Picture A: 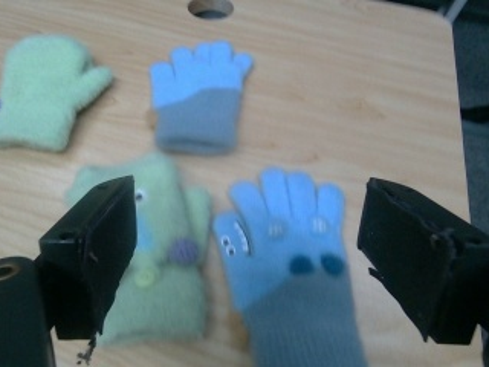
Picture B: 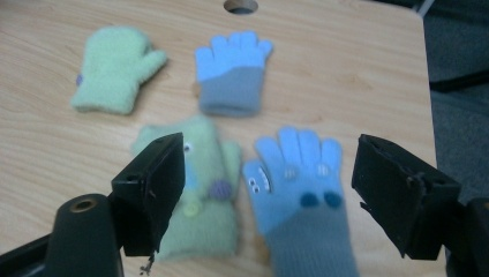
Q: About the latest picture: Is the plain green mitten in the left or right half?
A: left
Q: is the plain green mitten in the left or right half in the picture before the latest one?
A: left
